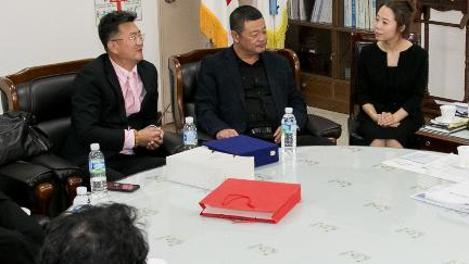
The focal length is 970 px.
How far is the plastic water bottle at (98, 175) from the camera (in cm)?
369.1
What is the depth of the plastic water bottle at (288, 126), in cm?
432.4
